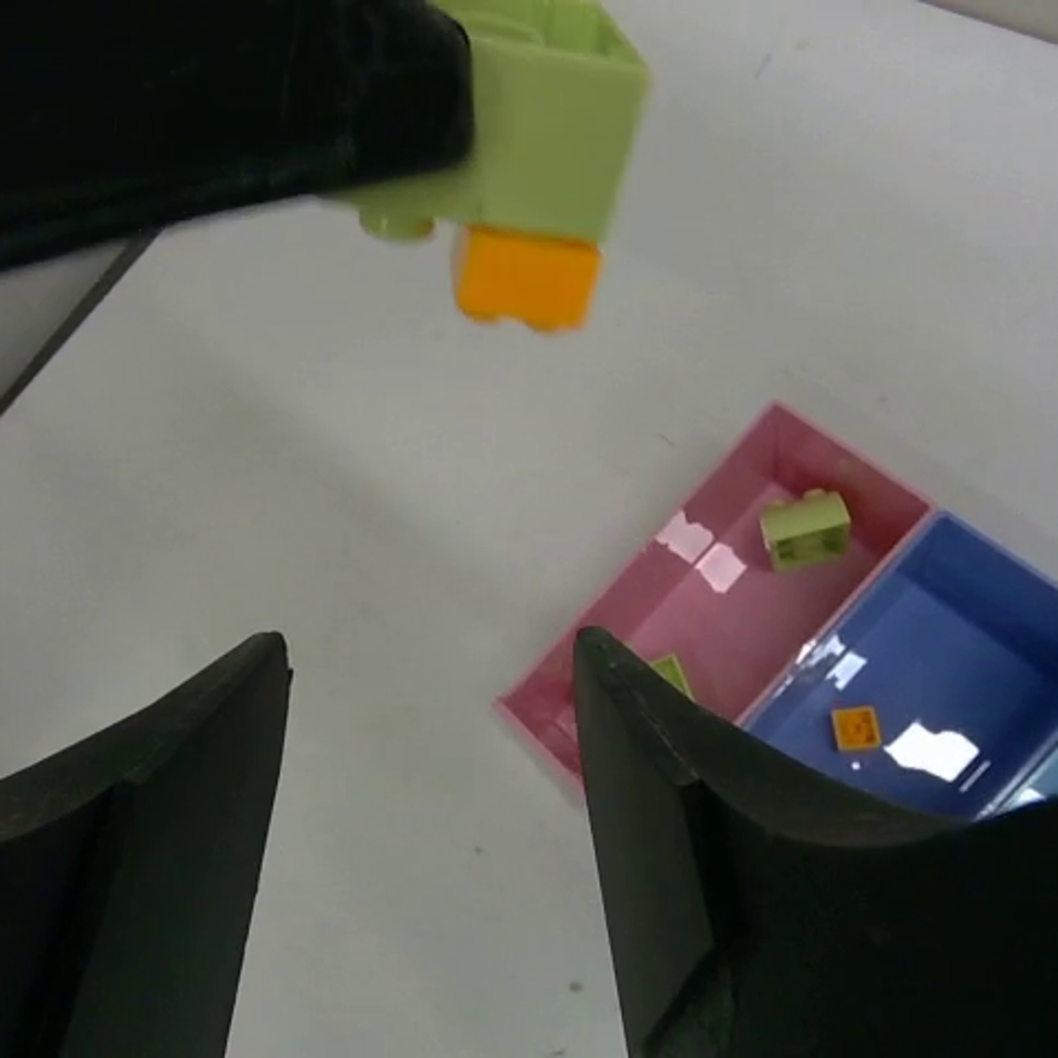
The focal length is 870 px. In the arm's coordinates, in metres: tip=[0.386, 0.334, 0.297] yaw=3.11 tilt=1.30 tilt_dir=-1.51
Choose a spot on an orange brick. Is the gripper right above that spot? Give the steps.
Orange brick: pixel (527, 276)
Where the gripper would land: (656, 805)
Error right in the picture ≈ 0.033 m (measured in the arm's xy plane; from this camera angle, the point appears left of the landing spot)
Error up in the picture ≈ 0.029 m
Picture right, in the arm's axes = (cos(yaw), sin(yaw)) = (cos(3.11), sin(3.11)) = (-1.000, 0.032)
Picture up, in the arm's axes = (-sin(yaw), cos(yaw)) = (-0.032, -1.000)
Move = error right × picture right + error up × picture up = 0.033 × (-1.000, 0.032) + 0.029 × (-0.032, -1.000) = (-0.034, -0.028) m
Target = tip + move = (0.386, 0.334) + (-0.034, -0.028) = (0.352, 0.306) m
Distance to move = √((-0.034)² + (-0.028)²) = 0.044 m
Lined up (within 0.02 m)? 0.044 ≥ 0.02, so no
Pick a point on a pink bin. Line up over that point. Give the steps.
Pink bin: pixel (719, 596)
Where the gripper would land: (656, 805)
Error right in the picture ≈ 0.038 m
Error up in the picture ≈ 0.089 m
Picture right, in the arm's axes = (cos(yaw), sin(yaw)) = (cos(3.11), sin(3.11)) = (-1.000, 0.032)
Picture up, in the arm's axes = (-sin(yaw), cos(yaw)) = (-0.032, -1.000)
Move = error right × picture right + error up × picture up = 0.038 × (-1.000, 0.032) + 0.089 × (-0.032, -1.000) = (-0.041, -0.088) m
Target = tip + move = (0.386, 0.334) + (-0.041, -0.088) = (0.345, 0.246) m
Distance to move = √((-0.041)² + (-0.088)²) = 0.097 m
Lined up already (within 0.02 m)? 0.097 ≥ 0.02, so no
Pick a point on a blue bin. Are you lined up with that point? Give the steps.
Blue bin: pixel (984, 640)
Where the gripper would land: (656, 805)
Error right in the picture ≈ 0.139 m
Error up in the picture ≈ 0.056 m
Picture right, in the arm's axes = (cos(yaw), sin(yaw)) = (cos(3.11), sin(3.11)) = (-1.000, 0.032)
Picture up, in the arm's axes = (-sin(yaw), cos(yaw)) = (-0.032, -1.000)
Move = error right × picture right + error up × picture up = 0.139 × (-1.000, 0.032) + 0.056 × (-0.032, -1.000) = (-0.141, -0.052) m
Target = tip + move = (0.386, 0.334) + (-0.141, -0.052) = (0.245, 0.282) m
Distance to move = √((-0.141)² + (-0.052)²) = 0.150 m
Lined up (within 0.02 m)? 0.150 ≥ 0.02, so no
